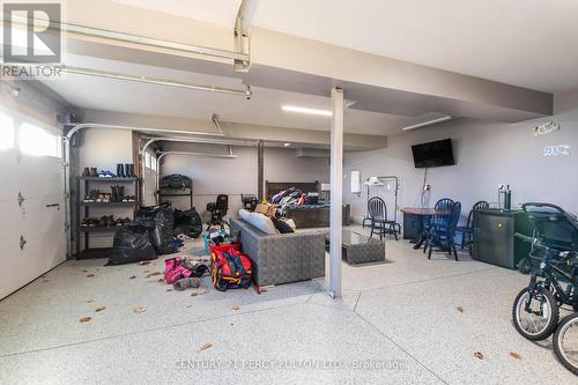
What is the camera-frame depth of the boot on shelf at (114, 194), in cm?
464.8
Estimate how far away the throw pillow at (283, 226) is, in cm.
350.4
